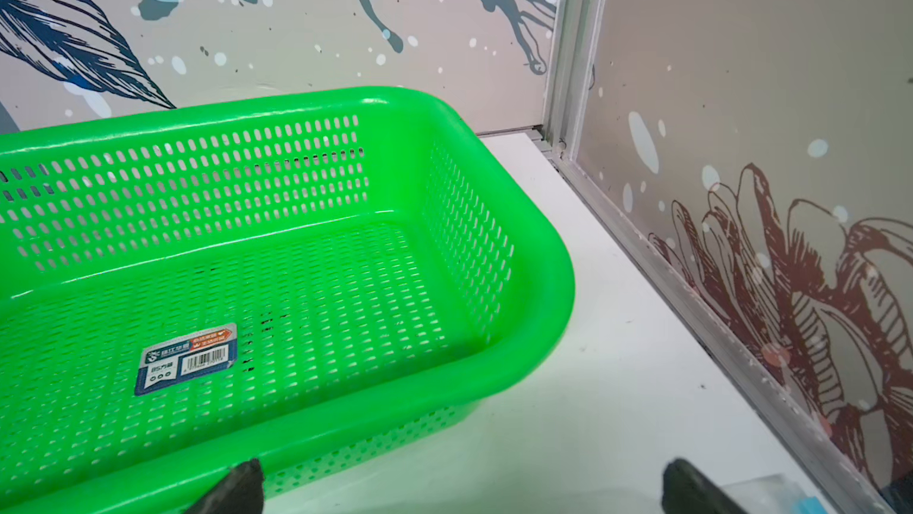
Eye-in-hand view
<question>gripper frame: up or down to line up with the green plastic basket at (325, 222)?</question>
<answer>You'd move down.</answer>
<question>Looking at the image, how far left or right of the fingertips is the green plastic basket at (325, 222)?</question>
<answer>Something like 12.0 centimeters to the left.</answer>
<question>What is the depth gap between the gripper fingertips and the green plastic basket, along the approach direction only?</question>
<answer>25.2 centimeters from the fingertips.</answer>
